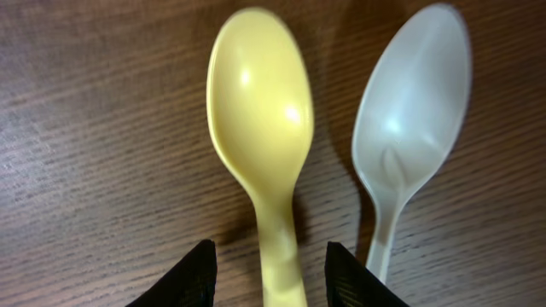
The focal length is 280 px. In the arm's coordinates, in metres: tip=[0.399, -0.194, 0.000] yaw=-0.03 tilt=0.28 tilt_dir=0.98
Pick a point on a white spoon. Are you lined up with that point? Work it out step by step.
White spoon: at (412, 110)
Where the gripper would land: (269, 254)
Offset right in the picture ≈ 0.047 m
Offset up in the picture ≈ 0.048 m
Picture right, in the arm's axes = (cos(yaw), sin(yaw)) = (cos(-0.03), sin(-0.03)) = (1.000, -0.030)
Picture up, in the arm's axes = (-sin(yaw), cos(yaw)) = (0.030, 1.000)
Move = offset right * picture right + offset up * picture up = 0.047 * (1.000, -0.030) + 0.048 * (0.030, 1.000) = (0.048, 0.047) m
Target = tip + move = (0.399, -0.194) + (0.048, 0.047) = (0.447, -0.147) m
Length of the move = sqrt(0.048^2 + 0.047^2) = 0.067 m
Lined up (within 0.02 m)? 0.067 >= 0.02, so no
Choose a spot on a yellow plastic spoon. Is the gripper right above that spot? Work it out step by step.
Yellow plastic spoon: at (258, 93)
Where the gripper would land: (269, 254)
Offset right in the picture ≈ -0.004 m
Offset up in the picture ≈ 0.053 m
Picture right, in the arm's axes = (cos(yaw), sin(yaw)) = (cos(-0.03), sin(-0.03)) = (1.000, -0.030)
Picture up, in the arm's axes = (-sin(yaw), cos(yaw)) = (0.030, 1.000)
Move = offset right * picture right + offset up * picture up = -0.004 * (1.000, -0.030) + 0.053 * (0.030, 1.000) = (-0.002, 0.053) m
Target = tip + move = (0.399, -0.194) + (-0.002, 0.053) = (0.397, -0.141) m
Length of the move = sqrt((-0.002)^2 + 0.053^2) = 0.053 m
Lined up (within 0.02 m)? 0.053 >= 0.02, so no
